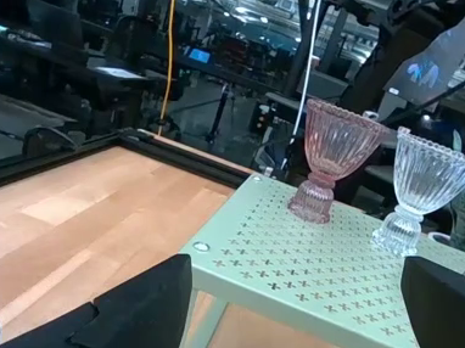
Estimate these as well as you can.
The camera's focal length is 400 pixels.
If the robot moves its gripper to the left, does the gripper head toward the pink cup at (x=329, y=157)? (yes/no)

No

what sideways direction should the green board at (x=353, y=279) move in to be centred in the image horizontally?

left

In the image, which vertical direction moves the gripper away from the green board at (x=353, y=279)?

up

